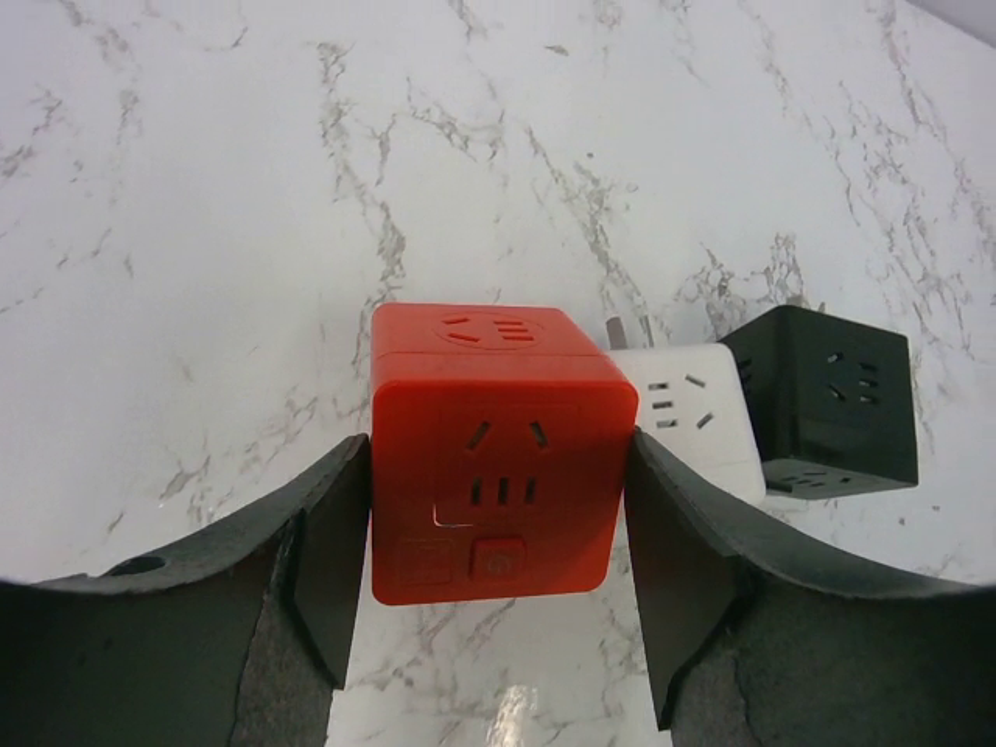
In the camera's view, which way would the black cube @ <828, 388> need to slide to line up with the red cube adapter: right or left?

Left

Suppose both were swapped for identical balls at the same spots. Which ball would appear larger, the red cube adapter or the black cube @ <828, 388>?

The red cube adapter

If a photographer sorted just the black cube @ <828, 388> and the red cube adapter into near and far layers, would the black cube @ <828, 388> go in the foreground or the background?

The background

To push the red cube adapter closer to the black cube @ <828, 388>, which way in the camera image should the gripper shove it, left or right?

Right

